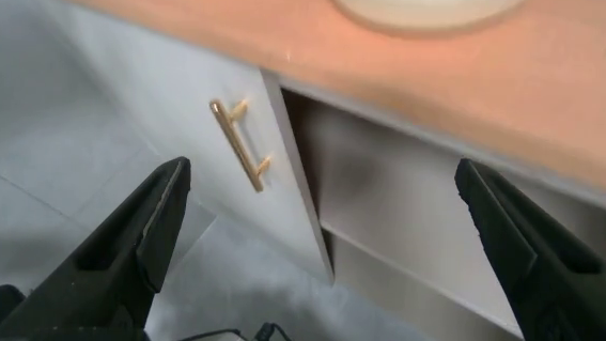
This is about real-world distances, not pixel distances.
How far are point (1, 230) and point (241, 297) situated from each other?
1.732 ft

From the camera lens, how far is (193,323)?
0.892 metres

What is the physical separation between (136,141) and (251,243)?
42.5cm

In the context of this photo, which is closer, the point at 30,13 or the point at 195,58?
the point at 195,58

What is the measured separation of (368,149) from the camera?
593 mm

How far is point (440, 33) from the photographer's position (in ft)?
0.608

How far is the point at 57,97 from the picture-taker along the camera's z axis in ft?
1.809

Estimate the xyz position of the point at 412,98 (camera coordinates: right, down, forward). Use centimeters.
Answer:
(5.1, -3.3, 16.5)

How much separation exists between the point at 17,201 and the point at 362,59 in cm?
66.5

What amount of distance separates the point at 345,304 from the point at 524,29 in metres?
0.775

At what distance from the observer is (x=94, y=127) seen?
0.623 meters

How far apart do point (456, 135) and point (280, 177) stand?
27.2 centimetres

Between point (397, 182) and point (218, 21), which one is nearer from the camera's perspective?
point (218, 21)

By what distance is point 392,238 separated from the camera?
0.505 meters

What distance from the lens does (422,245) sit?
49.3 cm

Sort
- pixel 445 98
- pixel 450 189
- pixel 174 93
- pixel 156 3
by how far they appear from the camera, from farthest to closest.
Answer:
pixel 450 189, pixel 174 93, pixel 156 3, pixel 445 98

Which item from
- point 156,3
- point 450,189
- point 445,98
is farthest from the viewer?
point 450,189

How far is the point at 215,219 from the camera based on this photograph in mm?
1034

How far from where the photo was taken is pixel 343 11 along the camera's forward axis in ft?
0.679

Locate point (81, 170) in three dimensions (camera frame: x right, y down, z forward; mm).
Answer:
(-414, 0, 648)

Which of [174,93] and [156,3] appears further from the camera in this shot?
[174,93]

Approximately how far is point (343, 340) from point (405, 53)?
0.774 m

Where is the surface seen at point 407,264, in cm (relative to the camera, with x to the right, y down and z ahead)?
(14.5, 13.1, 48.3)
